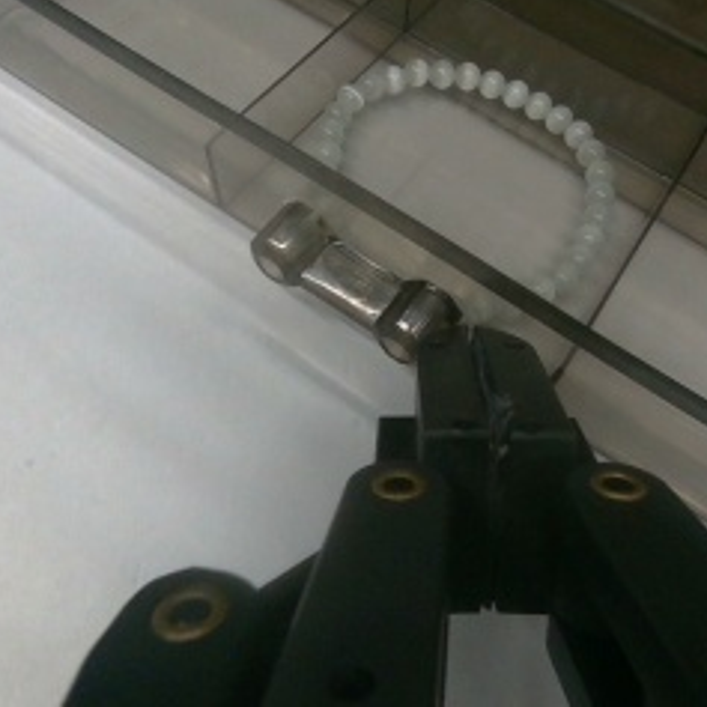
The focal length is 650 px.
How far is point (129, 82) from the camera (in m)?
0.142
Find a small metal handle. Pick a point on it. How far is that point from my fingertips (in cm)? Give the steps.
Where the fingertips would meet: pixel (456, 386), depth ≈ 11.2 cm
Small metal handle: pixel (302, 255), depth ≈ 9.9 cm
Ahead = object depth - fingertip depth = 9.9 - 11.2 = -1.3 cm
Right of the fingertips ≈ -2.4 cm
Down from the fingertips ≈ -2.1 cm
Total distance = √(ahead² + right² + down²) = √((-1.3)² + (-2.4)² + (-2.1)²) = 3.4 cm
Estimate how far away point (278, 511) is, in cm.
10.5
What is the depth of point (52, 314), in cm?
11.6
